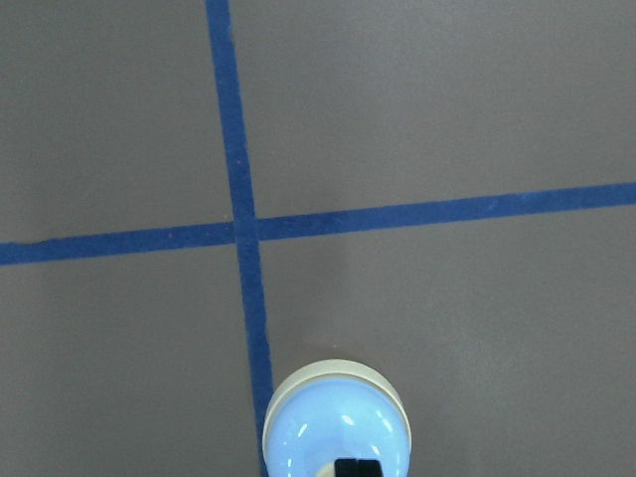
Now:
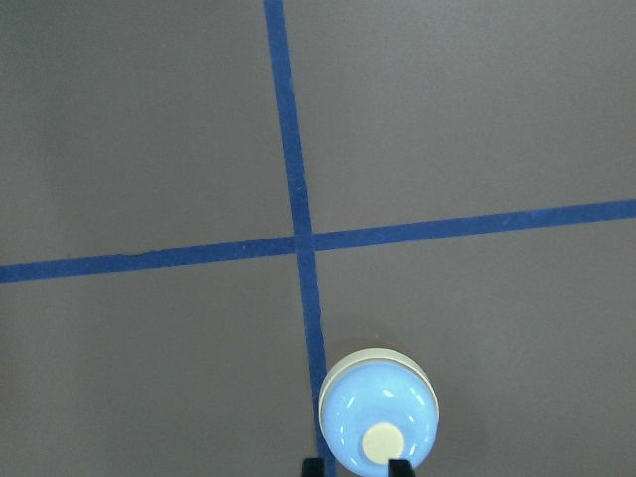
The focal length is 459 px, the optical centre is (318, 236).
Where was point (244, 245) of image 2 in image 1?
[171, 233]
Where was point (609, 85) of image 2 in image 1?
[615, 44]
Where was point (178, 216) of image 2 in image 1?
[87, 195]
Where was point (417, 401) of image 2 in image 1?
[384, 428]
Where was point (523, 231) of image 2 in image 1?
[512, 217]
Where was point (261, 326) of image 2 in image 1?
[192, 333]
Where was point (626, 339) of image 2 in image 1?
[631, 348]
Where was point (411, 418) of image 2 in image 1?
[377, 449]
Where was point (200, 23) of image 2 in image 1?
out of view
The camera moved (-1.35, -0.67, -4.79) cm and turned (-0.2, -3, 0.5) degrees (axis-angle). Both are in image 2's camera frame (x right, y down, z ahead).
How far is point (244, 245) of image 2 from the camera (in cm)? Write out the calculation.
Same point in image 1: (171, 233)
Lens distortion: small
Corrected for the turn = (171, 233) rotated by (0.2, 3, -0.5) degrees = (197, 233)
Parallax in x = 197 - 244 = -47 px
Pixels from centre = 197 - 318 = -121 px
Depth = (focal length · move right - pixels from centre · move ahead) / parallax = (459 · (-1.35) - (-121) · (-4.79)) / (-47) = (-619.65 - 579.59) / (-47) = -1199.24 / (-47) = 25.5 cm
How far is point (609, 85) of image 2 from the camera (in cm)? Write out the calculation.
Same point in image 1: (615, 44)
Lens distortion: small
Corrected for the turn = (615, 44) rotated by (0.2, 3, -0.5) degrees = (649, 32)
Parallax in y = 32 - 85 = -53 px
Pixels from centre = 32 - 236 = -204 px
Depth = (focal length · move down - pixels from centre · move ahead) / parallax = (459 · (-0.67) - (-204) · (-4.79)) / (-53) = (-307.53 - 977.16) / (-53) = -1284.69 / (-53) = 24.2 cm
